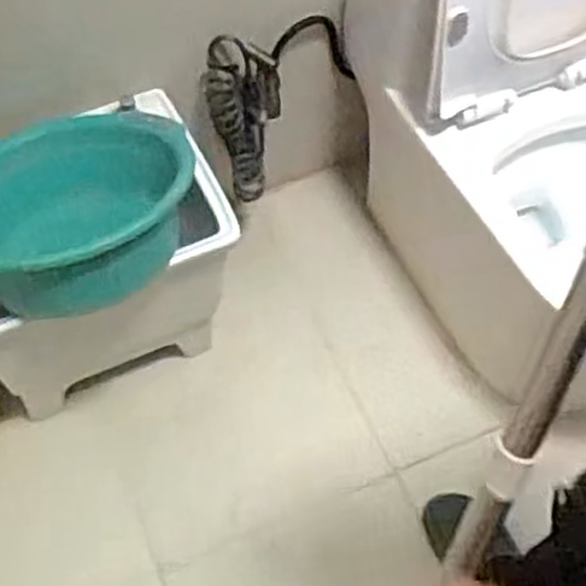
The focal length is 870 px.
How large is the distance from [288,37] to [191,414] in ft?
2.086

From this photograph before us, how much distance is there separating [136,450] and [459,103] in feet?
2.477

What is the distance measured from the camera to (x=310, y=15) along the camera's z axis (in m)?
1.283

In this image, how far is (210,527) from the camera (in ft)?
4.636

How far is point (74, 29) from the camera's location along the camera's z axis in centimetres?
114.2

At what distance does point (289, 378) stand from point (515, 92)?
58.3 centimetres

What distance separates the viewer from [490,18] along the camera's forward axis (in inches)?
43.99

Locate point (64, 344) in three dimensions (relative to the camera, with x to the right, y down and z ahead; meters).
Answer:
(-0.351, 0.078, 1.326)

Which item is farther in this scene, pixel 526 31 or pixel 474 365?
pixel 474 365

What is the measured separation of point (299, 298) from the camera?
150.6 centimetres

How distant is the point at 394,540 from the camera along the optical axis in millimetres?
1397

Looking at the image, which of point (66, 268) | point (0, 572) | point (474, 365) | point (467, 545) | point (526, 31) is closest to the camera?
point (467, 545)

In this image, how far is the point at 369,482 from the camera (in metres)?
1.422

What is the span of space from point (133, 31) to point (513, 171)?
623 mm

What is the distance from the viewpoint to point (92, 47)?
117.5cm

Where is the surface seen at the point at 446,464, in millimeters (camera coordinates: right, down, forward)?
(241, 269, 1427)

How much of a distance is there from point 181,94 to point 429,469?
70.7 centimetres

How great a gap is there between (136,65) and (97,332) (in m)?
0.416

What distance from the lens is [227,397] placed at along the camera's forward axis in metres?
1.480

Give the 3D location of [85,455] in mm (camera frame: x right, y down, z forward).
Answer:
(-343, 266, 1436)

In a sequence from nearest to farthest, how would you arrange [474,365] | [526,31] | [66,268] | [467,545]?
[467,545]
[66,268]
[526,31]
[474,365]

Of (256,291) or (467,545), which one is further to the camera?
(256,291)

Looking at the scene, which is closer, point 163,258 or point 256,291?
point 163,258
